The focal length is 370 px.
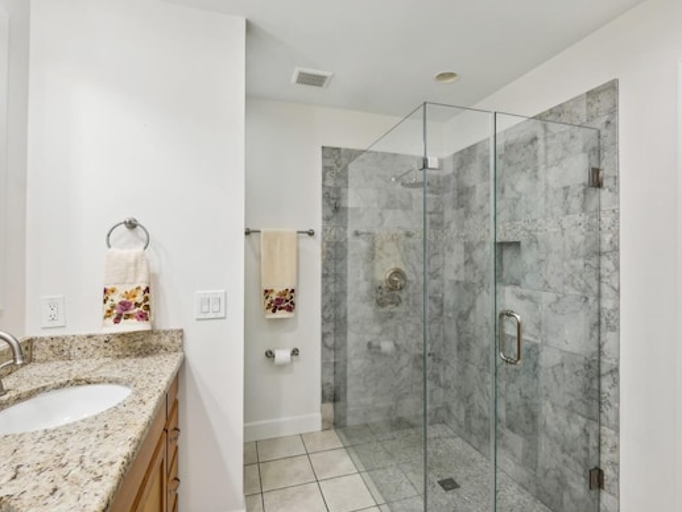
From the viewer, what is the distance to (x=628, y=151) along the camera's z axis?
5.44 feet

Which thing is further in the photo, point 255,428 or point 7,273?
point 255,428

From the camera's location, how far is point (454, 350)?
1962 millimetres

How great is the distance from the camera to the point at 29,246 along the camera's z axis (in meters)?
1.62

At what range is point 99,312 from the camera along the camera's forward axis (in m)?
1.68

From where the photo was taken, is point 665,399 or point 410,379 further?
point 410,379

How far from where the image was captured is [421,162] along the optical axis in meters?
1.84

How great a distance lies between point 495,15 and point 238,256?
1.67m

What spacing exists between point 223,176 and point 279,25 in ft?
2.69

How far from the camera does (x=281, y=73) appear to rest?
7.87 ft

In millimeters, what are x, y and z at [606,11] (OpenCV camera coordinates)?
(1233, -1135, 1655)

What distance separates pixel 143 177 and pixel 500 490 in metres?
2.26

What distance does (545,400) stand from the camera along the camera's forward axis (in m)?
1.87

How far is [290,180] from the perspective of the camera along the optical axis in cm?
287

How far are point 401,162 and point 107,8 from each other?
1483 mm

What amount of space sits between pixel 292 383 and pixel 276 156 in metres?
1.71

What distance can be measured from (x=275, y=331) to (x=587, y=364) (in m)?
2.02

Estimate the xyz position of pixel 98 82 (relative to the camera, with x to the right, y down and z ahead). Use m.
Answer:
(-1.03, -0.74, 1.68)

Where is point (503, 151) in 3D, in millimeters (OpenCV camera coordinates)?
(832, -535, 1857)

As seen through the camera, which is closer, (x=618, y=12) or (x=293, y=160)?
(x=618, y=12)

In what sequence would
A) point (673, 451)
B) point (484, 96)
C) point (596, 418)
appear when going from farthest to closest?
point (484, 96)
point (596, 418)
point (673, 451)

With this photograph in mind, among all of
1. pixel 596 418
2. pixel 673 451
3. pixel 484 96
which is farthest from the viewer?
pixel 484 96

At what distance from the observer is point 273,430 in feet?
9.30
